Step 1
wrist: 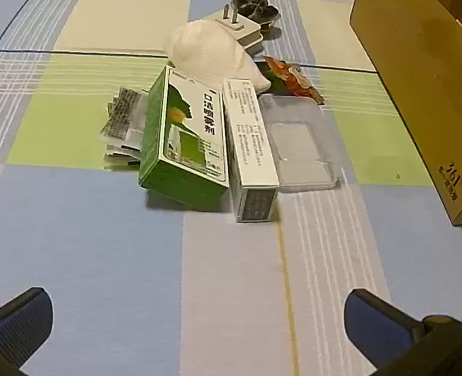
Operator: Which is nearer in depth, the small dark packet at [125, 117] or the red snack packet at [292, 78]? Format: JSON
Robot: {"value": "small dark packet"}
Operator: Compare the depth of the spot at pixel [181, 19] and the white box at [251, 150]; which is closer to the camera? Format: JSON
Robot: {"value": "white box at [251, 150]"}
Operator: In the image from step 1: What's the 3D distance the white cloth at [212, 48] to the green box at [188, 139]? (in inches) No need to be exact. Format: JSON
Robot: {"value_in": 5}
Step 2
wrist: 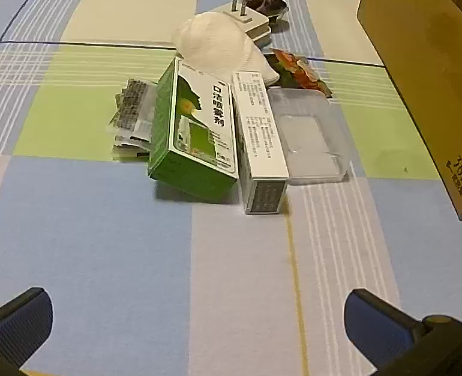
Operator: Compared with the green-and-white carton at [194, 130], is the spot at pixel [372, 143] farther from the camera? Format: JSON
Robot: {"value": true}
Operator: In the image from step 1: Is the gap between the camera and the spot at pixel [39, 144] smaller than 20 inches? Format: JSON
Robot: {"value": true}
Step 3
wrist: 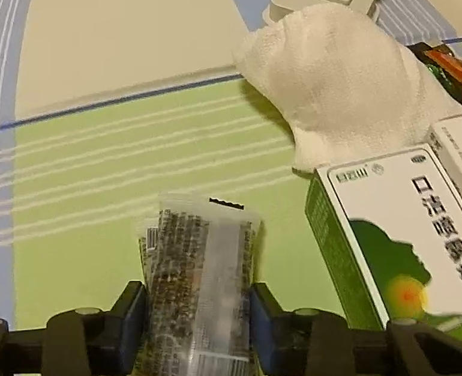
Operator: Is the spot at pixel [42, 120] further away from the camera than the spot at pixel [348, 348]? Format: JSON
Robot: {"value": true}
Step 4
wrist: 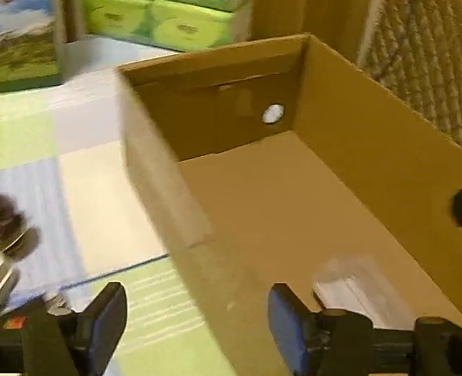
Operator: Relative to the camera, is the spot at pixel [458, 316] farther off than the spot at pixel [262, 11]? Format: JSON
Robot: {"value": false}
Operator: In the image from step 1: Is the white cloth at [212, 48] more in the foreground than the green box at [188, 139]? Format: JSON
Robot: {"value": false}
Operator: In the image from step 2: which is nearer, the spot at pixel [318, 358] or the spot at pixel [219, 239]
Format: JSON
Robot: {"value": "spot at pixel [318, 358]"}
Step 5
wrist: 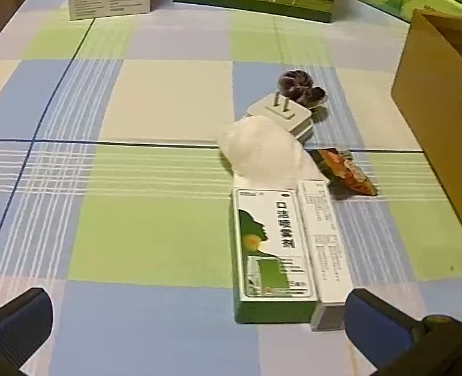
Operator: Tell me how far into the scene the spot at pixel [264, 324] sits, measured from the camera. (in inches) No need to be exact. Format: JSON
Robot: {"value_in": 13}
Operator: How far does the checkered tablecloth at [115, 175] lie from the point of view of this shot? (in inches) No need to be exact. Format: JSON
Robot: {"value_in": 16}
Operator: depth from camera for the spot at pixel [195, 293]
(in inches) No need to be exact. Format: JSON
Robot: {"value_in": 13}
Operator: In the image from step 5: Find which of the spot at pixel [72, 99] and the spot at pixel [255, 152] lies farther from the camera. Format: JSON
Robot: {"value": "spot at pixel [72, 99]"}
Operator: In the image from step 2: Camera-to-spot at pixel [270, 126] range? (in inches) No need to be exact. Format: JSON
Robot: {"value_in": 13}
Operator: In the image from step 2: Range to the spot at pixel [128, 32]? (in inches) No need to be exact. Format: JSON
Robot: {"value_in": 18}
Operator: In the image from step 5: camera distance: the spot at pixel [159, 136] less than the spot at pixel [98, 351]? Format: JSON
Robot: {"value": false}
